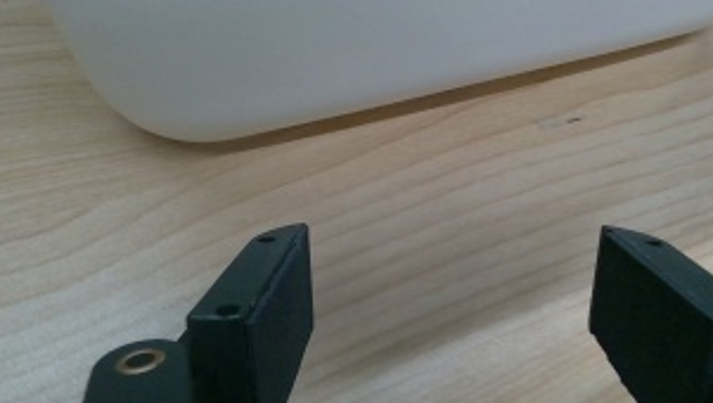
Query: the depth at the surface at <638, 24>?
Result: 7.0 inches
Query: Find the distance between the surface at <612, 392> and the camera.
Result: 4.8 inches
Query: Checking: how far is the surface at <297, 84> from my camera right now?
Result: 5.8 inches
Query: What's the depth to the surface at <280, 235>?
Result: 3.8 inches
Query: 11 inches — is the surface at <39, 323> closer than that to the camera? Reply YES or NO.
Result: YES
